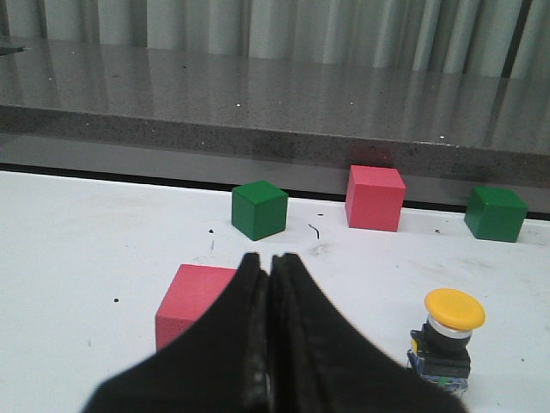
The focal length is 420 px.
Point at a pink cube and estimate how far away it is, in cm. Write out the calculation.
Position in the image: (375, 195)
Opposite edges: (372, 229), (378, 168)
Size in pixels = √((378 − 372)² + (229 − 168)²) = 61 px
Real size ≈ 7.9 cm
Distance = focal length × real size ÷ size in pixels = 420 × 7.9 ÷ 61 = 54.4 cm
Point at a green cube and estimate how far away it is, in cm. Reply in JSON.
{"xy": [259, 204], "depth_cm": 46.8}
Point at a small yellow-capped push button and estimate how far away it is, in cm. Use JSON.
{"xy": [455, 309], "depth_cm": 28.7}
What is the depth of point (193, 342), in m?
0.07
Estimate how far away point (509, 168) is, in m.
0.55
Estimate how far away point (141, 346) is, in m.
0.34
